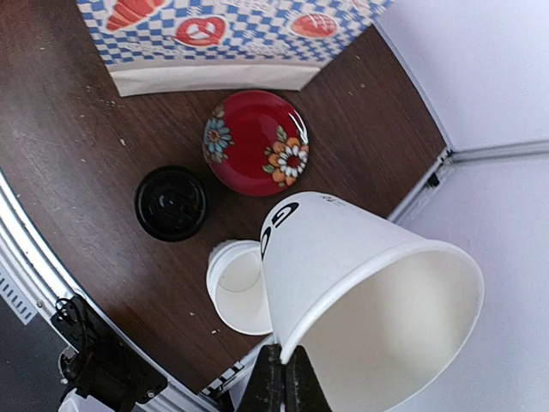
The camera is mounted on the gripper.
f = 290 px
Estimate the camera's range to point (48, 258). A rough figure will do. 32 cm
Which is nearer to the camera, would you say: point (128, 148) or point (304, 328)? point (304, 328)
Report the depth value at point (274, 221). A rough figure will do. 16 cm
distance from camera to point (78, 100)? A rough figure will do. 33 cm
